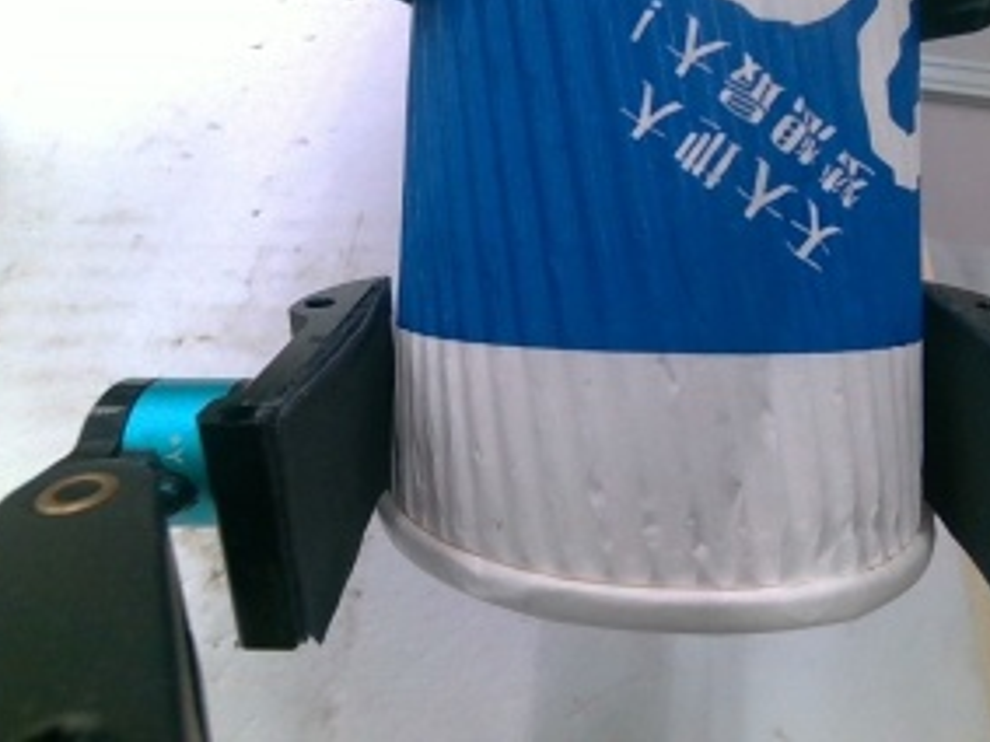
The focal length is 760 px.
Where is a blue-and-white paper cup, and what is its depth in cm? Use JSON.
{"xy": [662, 285], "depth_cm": 6.9}
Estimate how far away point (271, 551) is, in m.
0.070
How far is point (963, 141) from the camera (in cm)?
118.6
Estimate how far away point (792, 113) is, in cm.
6.9
